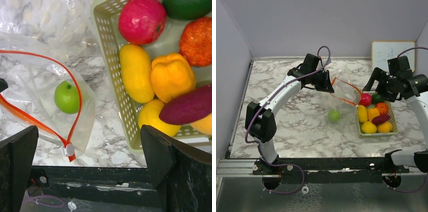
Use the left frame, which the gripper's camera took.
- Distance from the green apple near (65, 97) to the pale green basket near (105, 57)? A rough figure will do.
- roughly 5 inches
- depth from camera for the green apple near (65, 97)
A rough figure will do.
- It's about 15 inches away.
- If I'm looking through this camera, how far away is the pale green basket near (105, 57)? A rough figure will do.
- Its depth is about 12 inches.
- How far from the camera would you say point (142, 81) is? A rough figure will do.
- It's about 13 inches away.
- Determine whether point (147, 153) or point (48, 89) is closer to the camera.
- Point (147, 153) is closer to the camera.
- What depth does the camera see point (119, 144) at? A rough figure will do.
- The depth is 18 inches.
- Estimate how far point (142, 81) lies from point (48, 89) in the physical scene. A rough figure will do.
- It's about 11 inches.
